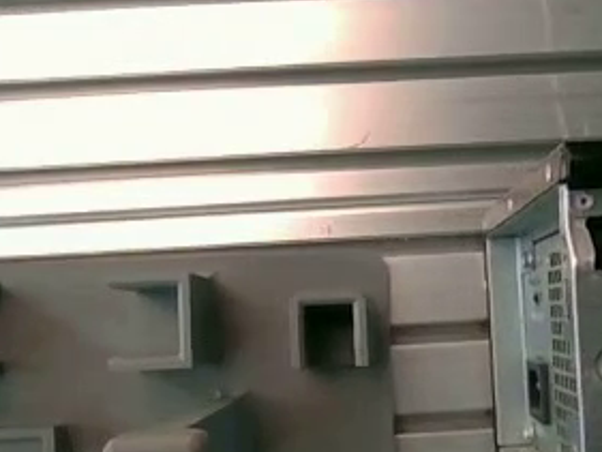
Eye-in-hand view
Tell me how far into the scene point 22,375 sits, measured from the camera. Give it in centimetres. Around 38.2 centimetres.
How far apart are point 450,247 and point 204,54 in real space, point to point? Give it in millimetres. About 141 millimetres apart.
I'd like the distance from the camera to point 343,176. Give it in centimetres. That's 38.6 centimetres.
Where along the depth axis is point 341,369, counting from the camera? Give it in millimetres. Looks like 371 millimetres.
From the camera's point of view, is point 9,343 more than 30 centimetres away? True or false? true
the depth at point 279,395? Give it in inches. The depth is 14.6 inches.
